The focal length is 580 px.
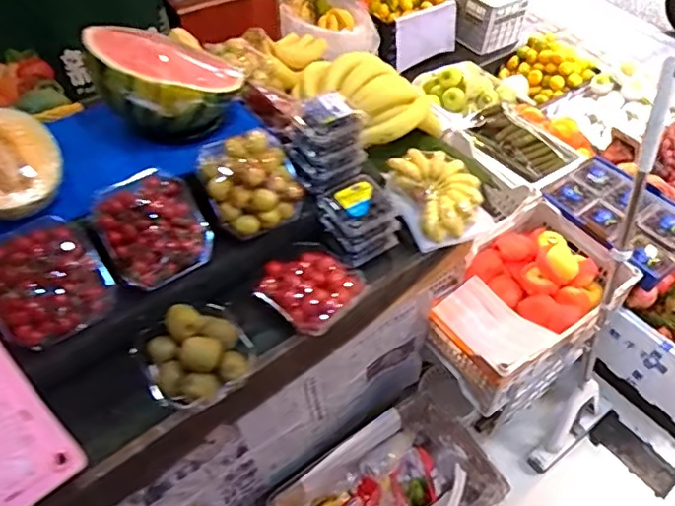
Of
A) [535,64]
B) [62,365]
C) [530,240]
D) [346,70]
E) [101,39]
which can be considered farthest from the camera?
[535,64]

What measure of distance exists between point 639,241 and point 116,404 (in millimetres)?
1422

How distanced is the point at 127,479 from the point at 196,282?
0.951ft

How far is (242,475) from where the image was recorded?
132.0 centimetres

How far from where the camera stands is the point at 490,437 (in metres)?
1.688

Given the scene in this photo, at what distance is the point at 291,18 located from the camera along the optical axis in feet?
8.044

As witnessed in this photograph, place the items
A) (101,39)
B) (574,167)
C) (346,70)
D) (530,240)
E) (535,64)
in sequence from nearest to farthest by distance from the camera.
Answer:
(101,39) < (346,70) < (530,240) < (574,167) < (535,64)

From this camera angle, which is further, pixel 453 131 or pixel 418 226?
pixel 453 131

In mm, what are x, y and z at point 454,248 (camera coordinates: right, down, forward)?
(215, -8, 1042)

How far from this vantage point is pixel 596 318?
55.84 inches

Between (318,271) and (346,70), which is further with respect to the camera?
(346,70)

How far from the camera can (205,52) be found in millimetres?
1066

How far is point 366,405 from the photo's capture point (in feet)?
5.115

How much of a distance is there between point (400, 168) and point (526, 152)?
0.942 meters

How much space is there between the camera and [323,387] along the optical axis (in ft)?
4.338

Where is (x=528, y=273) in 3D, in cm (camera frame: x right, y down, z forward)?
(52.3, 5.5, 155.0)

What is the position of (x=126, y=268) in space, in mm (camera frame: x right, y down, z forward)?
(-299, 22, 836)

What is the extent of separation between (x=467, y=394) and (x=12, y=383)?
1.051m

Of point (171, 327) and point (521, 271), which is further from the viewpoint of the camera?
point (521, 271)

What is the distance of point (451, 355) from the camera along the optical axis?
142.1 cm

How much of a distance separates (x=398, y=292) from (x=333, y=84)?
450 millimetres

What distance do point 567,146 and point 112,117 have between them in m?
1.436

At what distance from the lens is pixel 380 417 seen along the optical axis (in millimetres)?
1473
